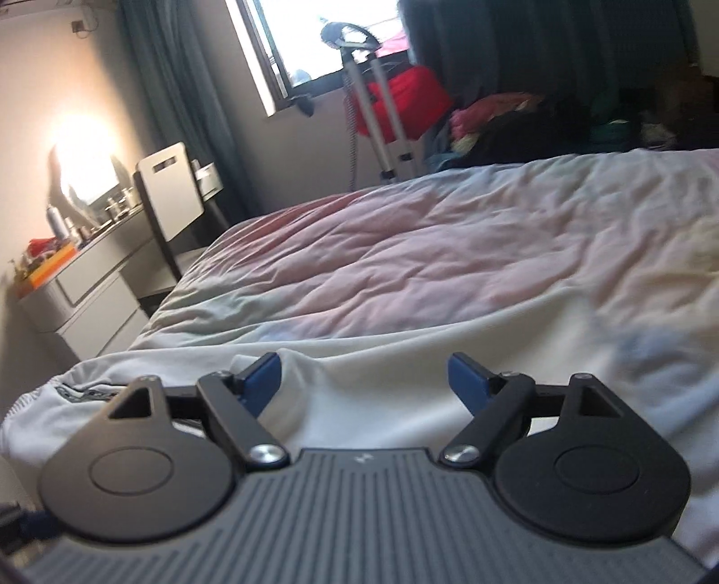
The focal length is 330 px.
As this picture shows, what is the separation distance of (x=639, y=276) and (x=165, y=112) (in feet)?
6.842

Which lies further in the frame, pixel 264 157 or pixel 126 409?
pixel 264 157

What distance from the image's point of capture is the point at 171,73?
4.393ft

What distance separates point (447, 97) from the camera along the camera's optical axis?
108.4 centimetres

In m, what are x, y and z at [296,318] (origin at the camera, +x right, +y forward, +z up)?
(-0.079, 0.371, -0.042)

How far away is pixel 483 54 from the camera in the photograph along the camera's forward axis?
3.637 feet

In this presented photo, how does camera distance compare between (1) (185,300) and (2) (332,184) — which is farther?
(2) (332,184)

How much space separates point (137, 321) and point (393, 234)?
1120 mm

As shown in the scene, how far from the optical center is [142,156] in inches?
59.55

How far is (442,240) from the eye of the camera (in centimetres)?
41.4

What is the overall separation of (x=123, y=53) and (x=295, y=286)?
2.084 m

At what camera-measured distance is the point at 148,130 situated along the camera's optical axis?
5.049ft

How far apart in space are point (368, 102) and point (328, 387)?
3.147ft

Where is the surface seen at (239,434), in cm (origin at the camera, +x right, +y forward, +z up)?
(-2.7, 6.3, -3.3)

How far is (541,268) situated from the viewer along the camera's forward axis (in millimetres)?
320

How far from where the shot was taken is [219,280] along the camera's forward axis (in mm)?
474

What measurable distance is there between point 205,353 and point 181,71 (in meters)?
1.821

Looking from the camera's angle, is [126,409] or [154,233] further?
[154,233]

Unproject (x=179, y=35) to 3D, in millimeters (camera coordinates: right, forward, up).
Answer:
(-1024, 1243, 1343)

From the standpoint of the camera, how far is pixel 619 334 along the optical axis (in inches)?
8.45

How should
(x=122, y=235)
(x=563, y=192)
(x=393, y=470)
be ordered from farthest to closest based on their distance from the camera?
(x=122, y=235) → (x=563, y=192) → (x=393, y=470)

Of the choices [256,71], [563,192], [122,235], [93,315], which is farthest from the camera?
[256,71]

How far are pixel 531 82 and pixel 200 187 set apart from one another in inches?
61.21
